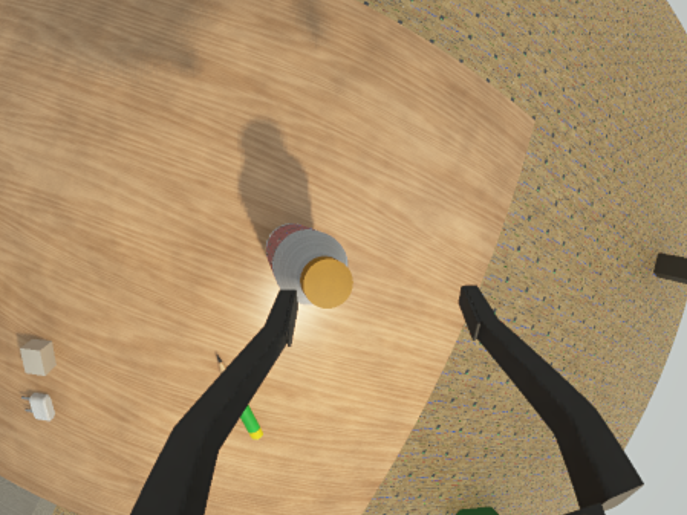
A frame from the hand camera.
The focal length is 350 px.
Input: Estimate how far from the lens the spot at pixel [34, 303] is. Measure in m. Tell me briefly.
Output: Measured from the camera, the spot at pixel [34, 303] is 0.292 m away.
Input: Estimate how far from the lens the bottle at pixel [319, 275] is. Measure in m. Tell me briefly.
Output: Measured from the camera, the bottle at pixel [319, 275] is 0.201 m away.
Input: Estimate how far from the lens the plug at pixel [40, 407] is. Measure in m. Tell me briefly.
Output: Measured from the camera, the plug at pixel [40, 407] is 0.285 m away.
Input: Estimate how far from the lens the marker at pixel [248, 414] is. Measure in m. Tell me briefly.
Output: Measured from the camera, the marker at pixel [248, 414] is 0.366 m away.
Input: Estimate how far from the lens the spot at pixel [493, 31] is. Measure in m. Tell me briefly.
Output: Measured from the camera, the spot at pixel [493, 31] is 1.391 m away.
